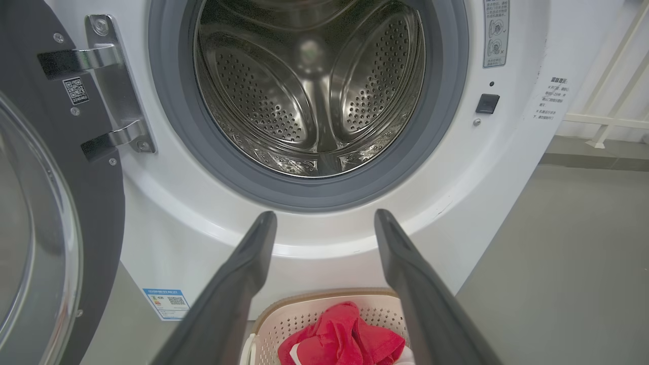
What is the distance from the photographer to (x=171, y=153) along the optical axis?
309mm

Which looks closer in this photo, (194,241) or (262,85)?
(194,241)

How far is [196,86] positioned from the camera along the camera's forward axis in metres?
0.285

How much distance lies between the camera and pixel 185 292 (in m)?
0.433

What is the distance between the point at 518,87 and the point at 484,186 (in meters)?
0.126

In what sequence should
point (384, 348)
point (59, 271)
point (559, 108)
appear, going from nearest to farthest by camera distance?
1. point (59, 271)
2. point (559, 108)
3. point (384, 348)

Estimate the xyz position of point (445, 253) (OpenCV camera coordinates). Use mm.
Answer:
(198, 128, 395)

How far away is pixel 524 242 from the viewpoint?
0.720 metres

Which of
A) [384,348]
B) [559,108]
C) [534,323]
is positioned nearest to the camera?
[559,108]

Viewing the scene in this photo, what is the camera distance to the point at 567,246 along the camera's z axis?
70.9 centimetres

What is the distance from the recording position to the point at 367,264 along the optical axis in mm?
402

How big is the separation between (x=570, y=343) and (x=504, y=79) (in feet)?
1.957

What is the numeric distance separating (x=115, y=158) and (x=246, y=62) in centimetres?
34.9

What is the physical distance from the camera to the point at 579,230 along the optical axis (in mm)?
764

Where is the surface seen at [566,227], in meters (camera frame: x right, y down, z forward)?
(0.795, 0.178, 0.774)

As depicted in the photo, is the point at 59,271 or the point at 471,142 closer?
the point at 59,271

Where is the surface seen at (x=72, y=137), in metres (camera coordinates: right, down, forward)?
(-0.218, -0.031, 0.209)

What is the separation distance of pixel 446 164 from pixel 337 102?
0.298m

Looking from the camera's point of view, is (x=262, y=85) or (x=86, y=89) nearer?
(x=86, y=89)

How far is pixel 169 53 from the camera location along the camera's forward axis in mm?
249

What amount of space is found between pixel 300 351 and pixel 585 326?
2.099ft

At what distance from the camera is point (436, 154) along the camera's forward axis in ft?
1.042

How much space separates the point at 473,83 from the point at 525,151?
11.4 cm
